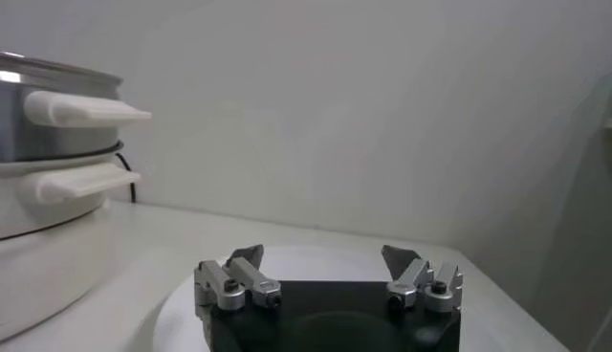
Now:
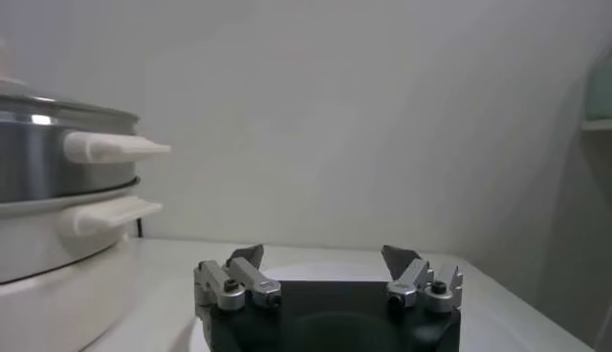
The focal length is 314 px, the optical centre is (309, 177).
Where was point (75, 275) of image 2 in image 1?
[40, 242]
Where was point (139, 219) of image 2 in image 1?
[131, 184]
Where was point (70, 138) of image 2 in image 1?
[31, 97]
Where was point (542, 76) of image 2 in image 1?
[569, 65]
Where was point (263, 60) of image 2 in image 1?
[267, 26]
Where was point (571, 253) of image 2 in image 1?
[571, 255]
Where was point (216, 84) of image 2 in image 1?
[216, 49]
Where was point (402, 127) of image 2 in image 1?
[409, 110]
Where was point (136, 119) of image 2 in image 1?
[118, 81]
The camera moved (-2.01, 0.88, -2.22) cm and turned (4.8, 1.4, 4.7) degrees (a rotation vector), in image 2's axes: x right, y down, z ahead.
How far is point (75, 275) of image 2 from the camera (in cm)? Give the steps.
Match in image 1: (40, 242)
Lens distortion: small
Corrected for the turn = (40, 242) rotated by (-4.8, -1.4, -4.7) degrees = (27, 295)
Shift in x = 27 - 75 = -48 px
Pixels from centre = 27 - 309 = -282 px
Depth = (focal length * move right - pixels from centre * move ahead) / shift = (314 * (-2.01) - (-282) * (-2.22)) / (-48) = (-631.14 - 626.04) / (-48) = -1257.18 / (-48) = 26.2 cm
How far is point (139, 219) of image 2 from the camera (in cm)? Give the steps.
Match in image 1: (131, 184)
Lens distortion: small
Corrected for the turn = (131, 184) rotated by (-4.8, -1.4, -4.7) degrees = (122, 226)
Shift in x = 122 - 139 = -17 px
Pixels from centre = 122 - 309 = -187 px
Depth = (focal length * move right - pixels from centre * move ahead) / shift = (314 * (-2.01) - (-187) * (-2.22)) / (-17) = (-631.14 - 415.14) / (-17) = -1046.28 / (-17) = 61.5 cm
